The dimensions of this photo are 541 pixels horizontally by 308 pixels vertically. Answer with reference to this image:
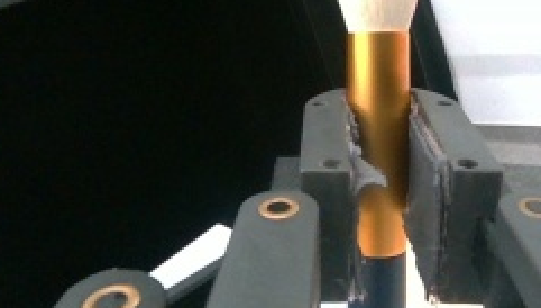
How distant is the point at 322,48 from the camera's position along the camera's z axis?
1363 millimetres

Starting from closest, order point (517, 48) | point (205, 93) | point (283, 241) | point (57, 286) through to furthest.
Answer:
1. point (283, 241)
2. point (57, 286)
3. point (205, 93)
4. point (517, 48)

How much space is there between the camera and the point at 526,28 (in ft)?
4.862

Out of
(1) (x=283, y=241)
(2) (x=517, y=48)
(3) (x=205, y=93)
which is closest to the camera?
(1) (x=283, y=241)

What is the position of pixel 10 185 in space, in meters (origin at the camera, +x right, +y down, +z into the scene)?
(-0.561, 0.065, 1.149)

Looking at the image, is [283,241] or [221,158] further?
[221,158]

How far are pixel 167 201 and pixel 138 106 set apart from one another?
26.3 centimetres

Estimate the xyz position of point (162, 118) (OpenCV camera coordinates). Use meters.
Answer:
(-0.275, -0.096, 1.311)

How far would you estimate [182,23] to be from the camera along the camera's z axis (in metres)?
1.298

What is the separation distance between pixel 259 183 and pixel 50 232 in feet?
1.829

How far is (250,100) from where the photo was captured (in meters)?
1.445

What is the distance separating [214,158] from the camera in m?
1.410

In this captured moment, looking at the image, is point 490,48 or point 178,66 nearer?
point 178,66

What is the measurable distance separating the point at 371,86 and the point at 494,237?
0.126ft

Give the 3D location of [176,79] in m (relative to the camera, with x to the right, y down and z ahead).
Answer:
(-0.244, -0.197, 1.314)

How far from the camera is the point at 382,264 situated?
0.099 metres

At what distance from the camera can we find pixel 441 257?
78 mm

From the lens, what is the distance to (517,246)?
0.204 ft

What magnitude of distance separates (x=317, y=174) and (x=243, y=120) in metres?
1.372

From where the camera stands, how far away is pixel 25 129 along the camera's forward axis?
1.144m

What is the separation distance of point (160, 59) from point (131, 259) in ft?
1.691

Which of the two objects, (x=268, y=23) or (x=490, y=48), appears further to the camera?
(x=490, y=48)

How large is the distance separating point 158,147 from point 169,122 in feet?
0.229
